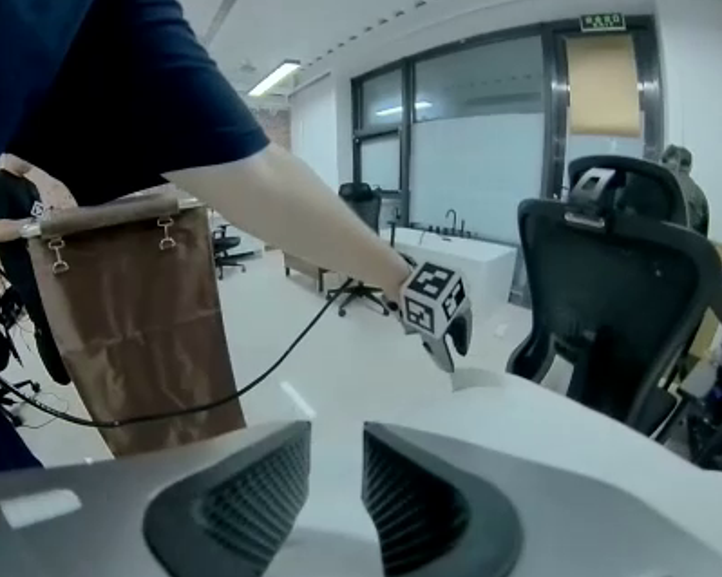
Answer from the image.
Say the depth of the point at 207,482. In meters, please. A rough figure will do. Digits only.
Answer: 0.05
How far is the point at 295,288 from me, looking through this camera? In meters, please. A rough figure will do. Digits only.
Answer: 2.90
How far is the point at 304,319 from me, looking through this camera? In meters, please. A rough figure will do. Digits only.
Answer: 2.28
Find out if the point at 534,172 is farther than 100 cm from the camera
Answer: Yes.
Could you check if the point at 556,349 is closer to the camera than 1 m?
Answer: Yes.
